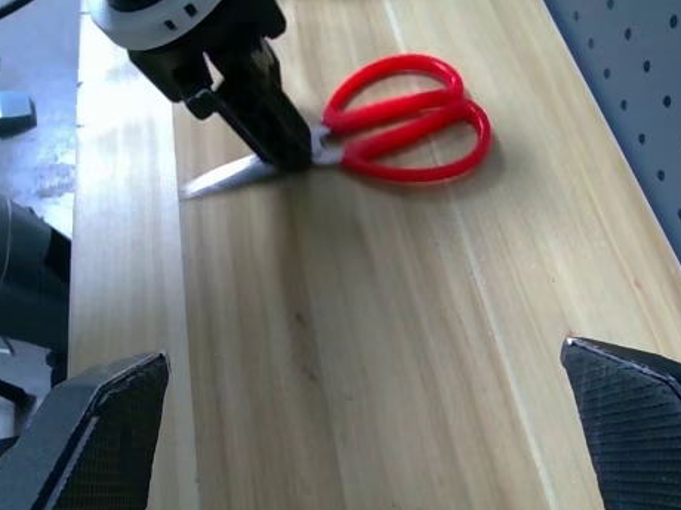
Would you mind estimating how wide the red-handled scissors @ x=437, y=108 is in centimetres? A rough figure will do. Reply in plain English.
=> The red-handled scissors @ x=437, y=108 measures 9 cm across.
